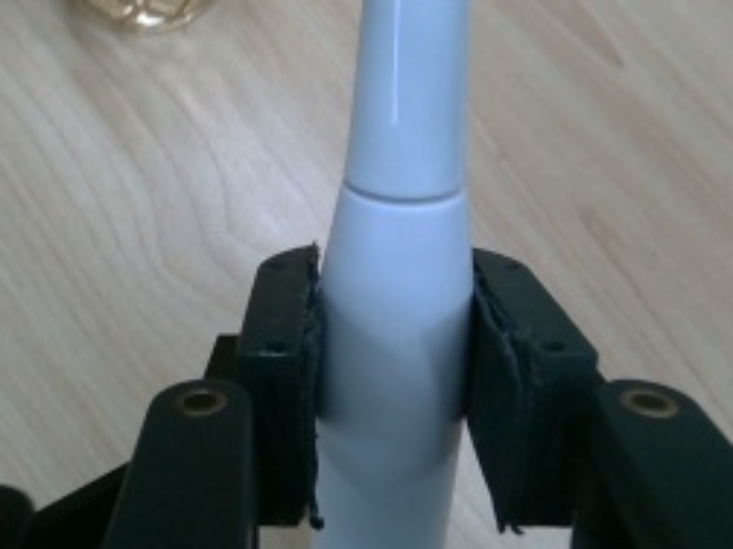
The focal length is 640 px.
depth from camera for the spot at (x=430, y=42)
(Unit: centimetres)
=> I'd estimate 7.7 centimetres.
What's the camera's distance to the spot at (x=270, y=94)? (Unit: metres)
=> Roughly 0.233 metres from the viewpoint.
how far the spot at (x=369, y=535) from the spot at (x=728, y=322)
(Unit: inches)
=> Just about 7.3 inches.
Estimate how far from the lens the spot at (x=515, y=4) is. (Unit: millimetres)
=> The spot at (x=515, y=4) sits about 250 millimetres away.
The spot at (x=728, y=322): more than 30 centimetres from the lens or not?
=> No.
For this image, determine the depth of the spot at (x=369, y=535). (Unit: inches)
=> 4.0 inches.
